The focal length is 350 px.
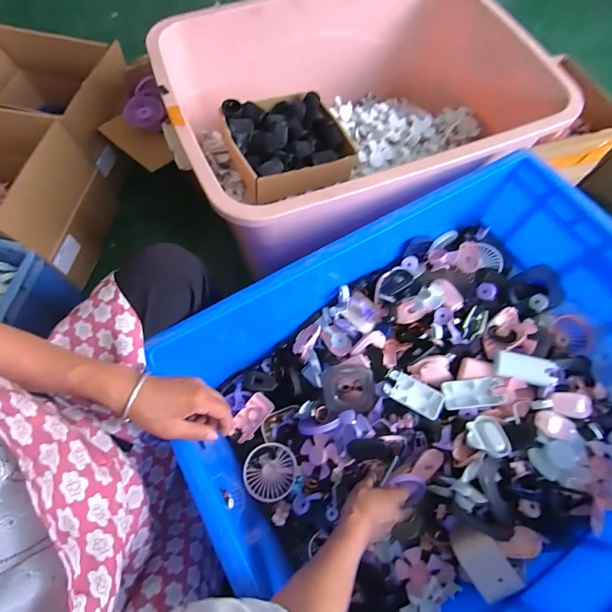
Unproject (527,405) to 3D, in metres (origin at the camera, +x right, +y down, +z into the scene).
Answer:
(0.355, 0.160, 0.566)

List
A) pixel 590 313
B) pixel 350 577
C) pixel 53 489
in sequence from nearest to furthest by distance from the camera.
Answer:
pixel 53 489
pixel 350 577
pixel 590 313

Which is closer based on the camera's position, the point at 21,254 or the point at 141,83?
the point at 21,254

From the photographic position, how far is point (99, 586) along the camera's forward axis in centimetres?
22.4

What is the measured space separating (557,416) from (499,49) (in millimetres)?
733

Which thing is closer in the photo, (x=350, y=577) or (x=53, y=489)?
(x=53, y=489)

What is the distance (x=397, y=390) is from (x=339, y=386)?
0.101m

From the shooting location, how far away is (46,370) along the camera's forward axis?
347 millimetres

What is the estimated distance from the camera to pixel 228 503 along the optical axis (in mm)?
400

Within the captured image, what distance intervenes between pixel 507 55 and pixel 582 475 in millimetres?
793

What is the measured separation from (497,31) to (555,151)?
29.0 cm

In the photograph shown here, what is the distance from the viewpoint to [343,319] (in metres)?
0.637

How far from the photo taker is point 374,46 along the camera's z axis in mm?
853

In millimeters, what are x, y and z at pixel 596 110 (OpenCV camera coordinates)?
(736, -496, 894)

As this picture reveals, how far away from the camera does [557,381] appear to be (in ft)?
1.868

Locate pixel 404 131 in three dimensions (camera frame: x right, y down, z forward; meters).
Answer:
(0.212, -0.376, 0.762)

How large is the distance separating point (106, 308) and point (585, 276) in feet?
2.427

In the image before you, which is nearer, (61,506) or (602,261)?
(61,506)

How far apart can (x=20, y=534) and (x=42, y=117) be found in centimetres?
83.4

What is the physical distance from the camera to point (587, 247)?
58.5 cm

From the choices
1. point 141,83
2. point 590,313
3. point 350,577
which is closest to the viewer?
point 350,577

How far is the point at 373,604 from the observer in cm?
56.7

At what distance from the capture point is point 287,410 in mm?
679
